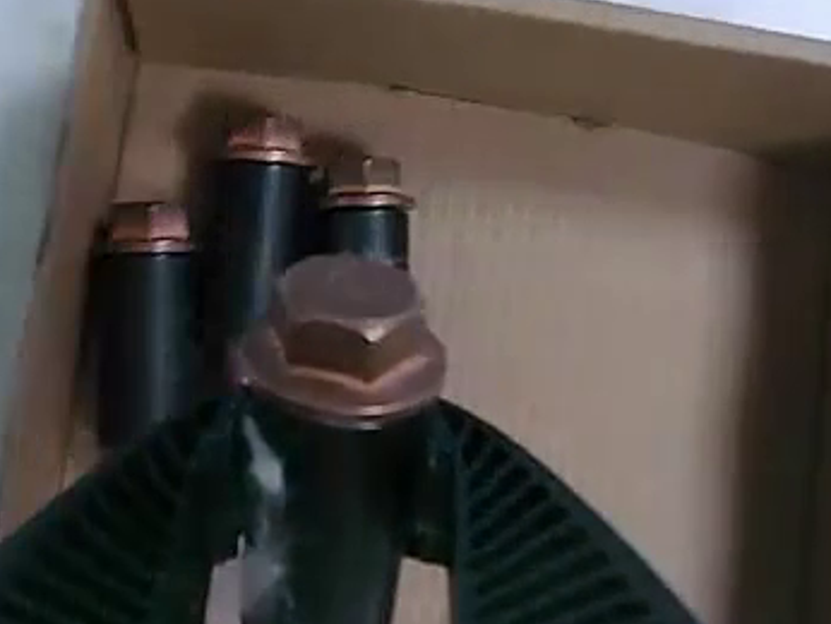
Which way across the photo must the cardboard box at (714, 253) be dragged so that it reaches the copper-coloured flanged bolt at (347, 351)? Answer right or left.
left

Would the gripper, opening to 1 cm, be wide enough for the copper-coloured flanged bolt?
No.

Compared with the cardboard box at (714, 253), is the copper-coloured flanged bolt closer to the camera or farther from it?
closer

